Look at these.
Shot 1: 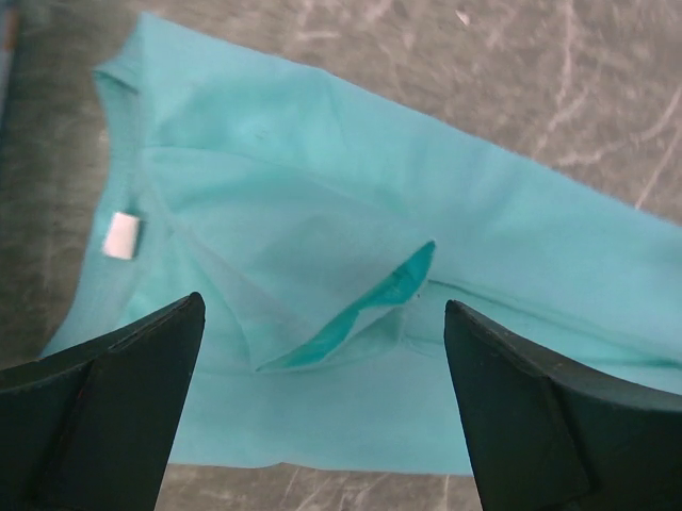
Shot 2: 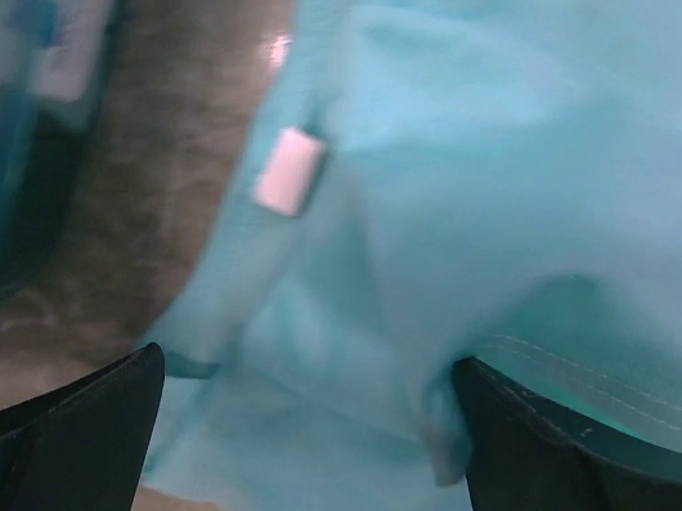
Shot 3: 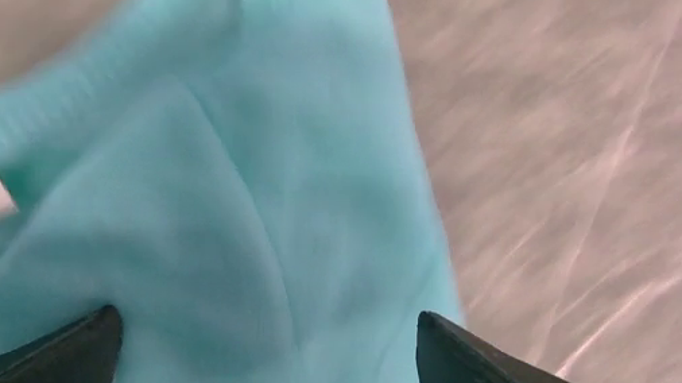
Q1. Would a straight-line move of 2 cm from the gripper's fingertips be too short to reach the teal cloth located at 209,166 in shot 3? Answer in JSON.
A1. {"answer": true}

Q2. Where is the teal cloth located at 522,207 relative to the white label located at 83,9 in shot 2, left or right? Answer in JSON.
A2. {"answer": "right"}

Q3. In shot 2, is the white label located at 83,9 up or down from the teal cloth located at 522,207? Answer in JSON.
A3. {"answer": "up"}

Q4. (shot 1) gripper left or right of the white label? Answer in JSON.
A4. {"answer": "right"}

